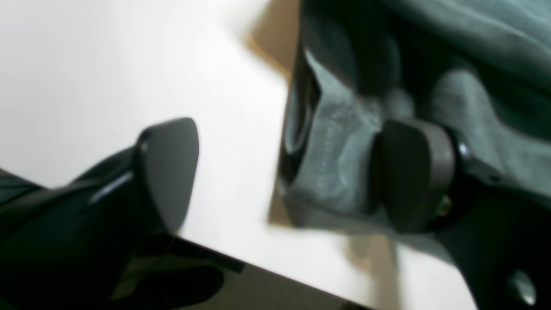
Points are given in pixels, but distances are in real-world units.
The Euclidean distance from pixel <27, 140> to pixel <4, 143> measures 12 mm.
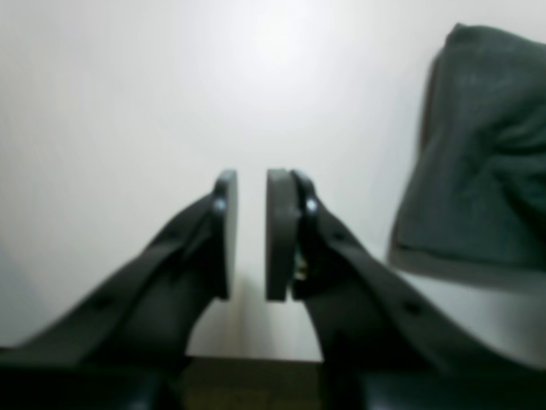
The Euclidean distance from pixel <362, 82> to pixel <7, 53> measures 217 mm.
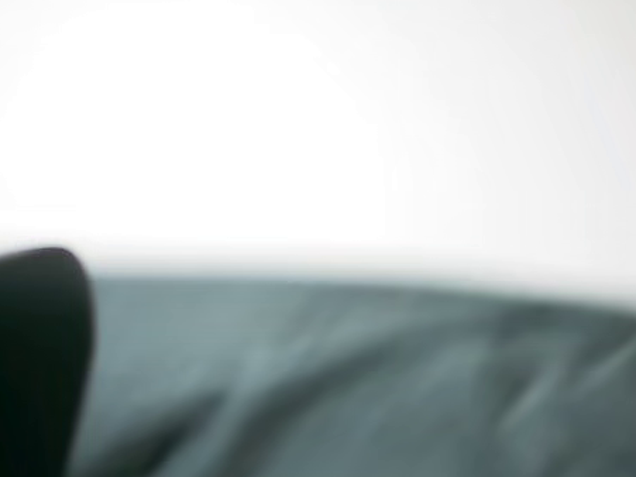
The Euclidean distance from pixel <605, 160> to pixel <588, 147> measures 12 mm.
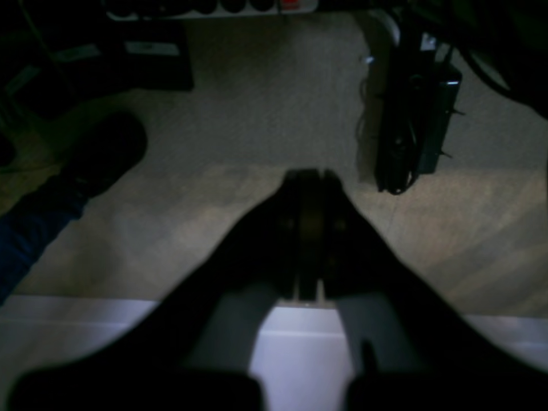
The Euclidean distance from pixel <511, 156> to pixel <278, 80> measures 506 mm.
